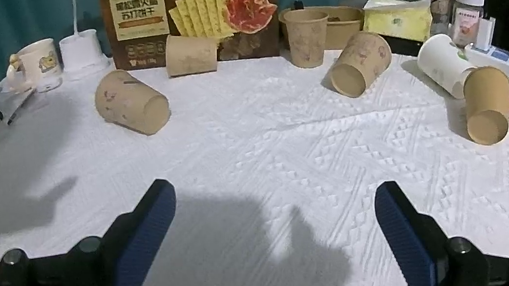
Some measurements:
If the brown paper cup at <128, 103> marks the destination, how far should the plain cup at <305, 26> travel left/right, up/down and forward/back as the camera sees it? [cm] A rough figure will do. -> left 22, then down 12, then back 11
Toward the white cup at <39, 59>: does the brown paper cup at <128, 103> go closer to the camera or farther from the camera? -> farther
Keeping the plain cup at <305, 26> where it is, which way must the white cup at <39, 59> be moved to reach it, right or left? -> right
In the image, is the white cup at <39, 59> down or up with respect to the brown paper cup at <128, 103>? -> up
Is the measured width of the plain cup at <305, 26> below 14 cm? -> yes
